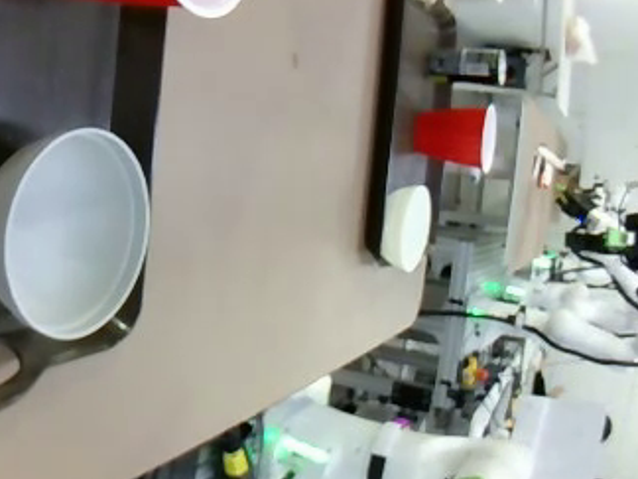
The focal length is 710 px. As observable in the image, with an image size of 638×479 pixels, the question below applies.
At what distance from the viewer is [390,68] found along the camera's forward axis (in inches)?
35.49

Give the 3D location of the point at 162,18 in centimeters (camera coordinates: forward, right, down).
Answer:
(43.9, -9.9, -14.3)

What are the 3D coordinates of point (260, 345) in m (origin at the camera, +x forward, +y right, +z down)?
(0.704, -0.057, 0.106)

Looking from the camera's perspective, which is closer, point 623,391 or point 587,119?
point 623,391

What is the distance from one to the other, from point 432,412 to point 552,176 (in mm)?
1092

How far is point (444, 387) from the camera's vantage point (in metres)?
2.531

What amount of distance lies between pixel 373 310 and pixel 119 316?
60.8 cm

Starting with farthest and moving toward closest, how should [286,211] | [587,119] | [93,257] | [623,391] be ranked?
1. [587,119]
2. [623,391]
3. [286,211]
4. [93,257]

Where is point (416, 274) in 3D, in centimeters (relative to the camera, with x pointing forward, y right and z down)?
(122.2, 16.8, 6.0)

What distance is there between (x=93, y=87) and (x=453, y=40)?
846 mm

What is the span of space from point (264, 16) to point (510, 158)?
83.78 inches

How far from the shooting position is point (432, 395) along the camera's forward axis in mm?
2682

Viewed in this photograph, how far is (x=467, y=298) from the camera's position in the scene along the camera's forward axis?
245.0 centimetres

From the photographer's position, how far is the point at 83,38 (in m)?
0.408

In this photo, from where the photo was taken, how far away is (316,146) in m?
0.754

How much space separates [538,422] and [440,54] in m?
1.845

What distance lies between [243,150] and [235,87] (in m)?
0.058

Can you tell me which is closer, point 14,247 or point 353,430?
point 14,247

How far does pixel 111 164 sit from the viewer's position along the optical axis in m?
0.390

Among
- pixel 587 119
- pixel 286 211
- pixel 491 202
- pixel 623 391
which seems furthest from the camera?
pixel 587 119

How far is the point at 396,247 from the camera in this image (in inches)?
36.39

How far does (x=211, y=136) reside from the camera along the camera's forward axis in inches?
22.22

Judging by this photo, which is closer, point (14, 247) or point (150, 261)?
point (14, 247)
